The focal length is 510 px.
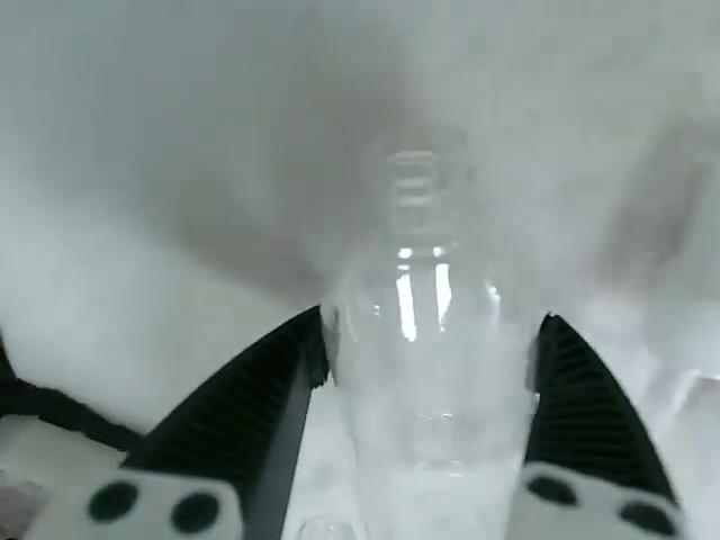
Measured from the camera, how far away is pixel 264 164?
119mm

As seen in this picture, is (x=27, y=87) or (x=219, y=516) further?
(x=27, y=87)

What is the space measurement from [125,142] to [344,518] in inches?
5.52

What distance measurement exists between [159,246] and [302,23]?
2.57 inches

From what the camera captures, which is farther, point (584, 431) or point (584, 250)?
point (584, 250)

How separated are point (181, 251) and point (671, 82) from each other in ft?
0.392

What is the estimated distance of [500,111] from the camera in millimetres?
112

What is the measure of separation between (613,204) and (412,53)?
5.9cm

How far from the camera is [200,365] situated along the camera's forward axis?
14.8 centimetres

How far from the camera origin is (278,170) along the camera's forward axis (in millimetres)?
119

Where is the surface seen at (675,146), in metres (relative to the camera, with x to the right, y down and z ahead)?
(0.069, -0.028, 0.114)

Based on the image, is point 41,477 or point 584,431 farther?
point 41,477

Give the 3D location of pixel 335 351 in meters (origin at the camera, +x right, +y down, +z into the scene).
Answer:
(-0.010, 0.023, 0.144)

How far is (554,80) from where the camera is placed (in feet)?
0.355

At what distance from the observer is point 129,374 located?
0.489ft

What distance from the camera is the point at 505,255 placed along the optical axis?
5.18 inches

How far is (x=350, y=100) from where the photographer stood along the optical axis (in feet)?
0.367
